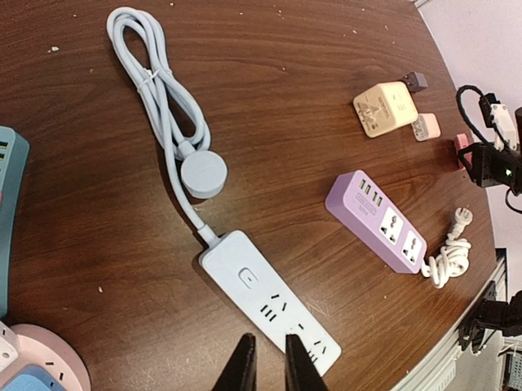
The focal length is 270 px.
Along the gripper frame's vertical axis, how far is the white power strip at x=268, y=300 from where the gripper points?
Down by 8.2 centimetres
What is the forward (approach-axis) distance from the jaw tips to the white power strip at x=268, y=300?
Roughly 10.7 centimetres
